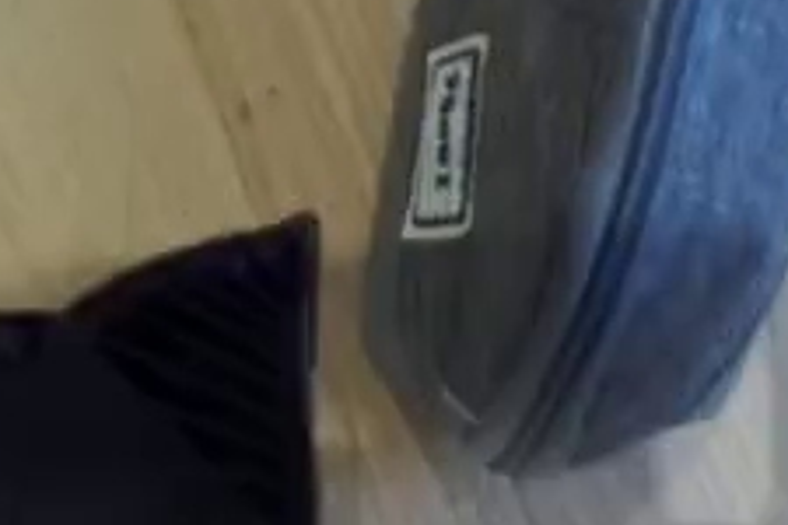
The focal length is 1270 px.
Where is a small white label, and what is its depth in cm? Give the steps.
Position in the image: (443, 211)
Endpoints: (436, 238), (453, 43)
Size in pixels = sqrt((453 - 436)**2 + (238 - 43)**2) = 196 px
Physical size ~ 3.6 cm
Distance from the camera = focal length * physical size / size in pixels = 1270 * 3.6 / 196 = 23.3 cm
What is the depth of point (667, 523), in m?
0.264
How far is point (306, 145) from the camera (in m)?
0.280
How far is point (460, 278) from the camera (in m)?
0.219
